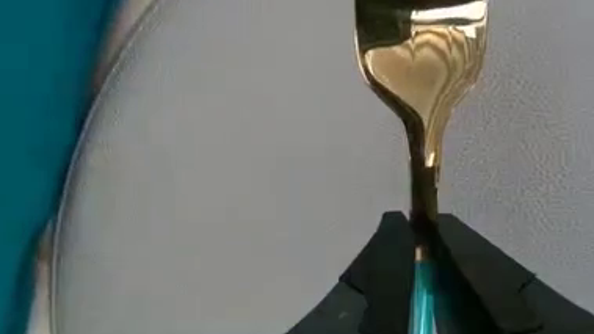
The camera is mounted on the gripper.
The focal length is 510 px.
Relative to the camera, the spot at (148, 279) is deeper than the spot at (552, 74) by 7 centimeters.
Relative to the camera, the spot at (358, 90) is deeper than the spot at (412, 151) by 6 centimeters.
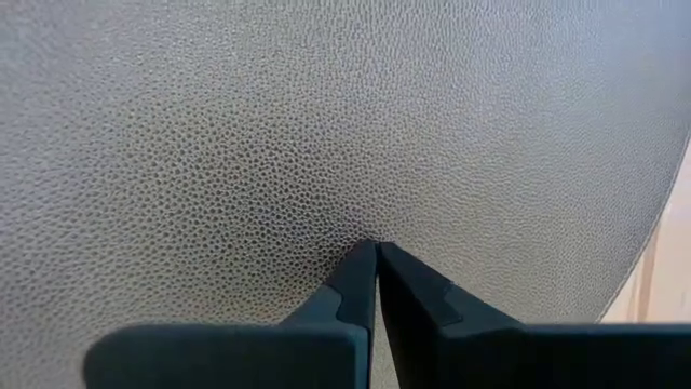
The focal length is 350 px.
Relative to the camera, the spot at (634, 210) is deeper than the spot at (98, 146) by 7 centimeters.
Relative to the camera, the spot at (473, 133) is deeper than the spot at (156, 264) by 3 centimeters.
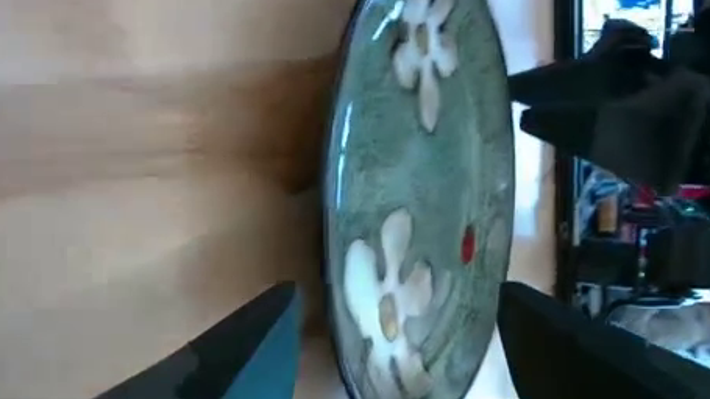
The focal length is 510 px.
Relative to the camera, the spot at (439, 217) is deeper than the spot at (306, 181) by 8 centimeters.
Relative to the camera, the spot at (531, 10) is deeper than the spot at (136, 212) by 30 centimeters.
